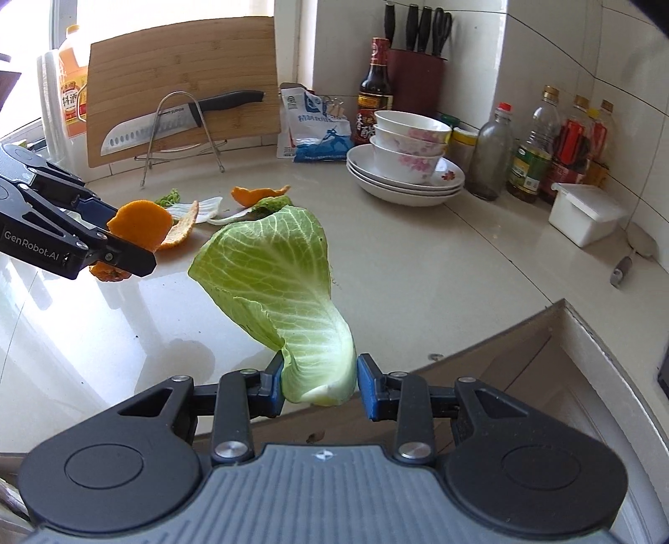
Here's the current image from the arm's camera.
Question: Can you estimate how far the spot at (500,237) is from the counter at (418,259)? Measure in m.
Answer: 0.160 meters

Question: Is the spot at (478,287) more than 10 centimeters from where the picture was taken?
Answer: Yes

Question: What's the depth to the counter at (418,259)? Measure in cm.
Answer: 33.2 centimeters

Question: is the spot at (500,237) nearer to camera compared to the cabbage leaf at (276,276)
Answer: No

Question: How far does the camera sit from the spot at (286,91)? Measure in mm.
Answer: 499 millimeters

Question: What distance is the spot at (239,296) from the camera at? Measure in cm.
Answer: 16.6 centimeters

